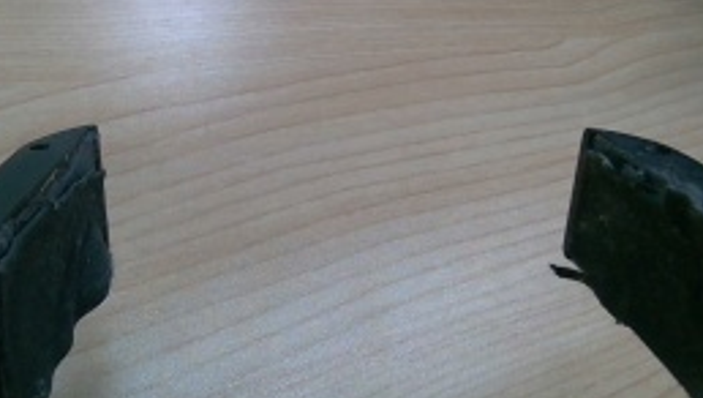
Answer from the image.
The distance from the camera to point (31, 58) comes out to 0.146 m.
Measured from the camera, the farther of point (88, 333) and point (450, 143) is point (450, 143).
Between point (350, 306) and point (666, 298), the greater distance from the camera belongs to point (350, 306).
